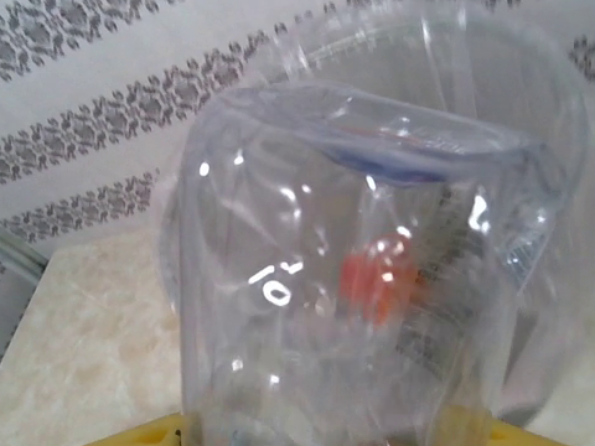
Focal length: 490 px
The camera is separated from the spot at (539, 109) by 29 centimetres.
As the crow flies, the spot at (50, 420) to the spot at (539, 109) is 71 centimetres.
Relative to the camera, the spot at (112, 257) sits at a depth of 85 centimetres.
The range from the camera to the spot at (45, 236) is 91 centimetres.
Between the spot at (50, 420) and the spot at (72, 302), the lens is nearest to the spot at (50, 420).
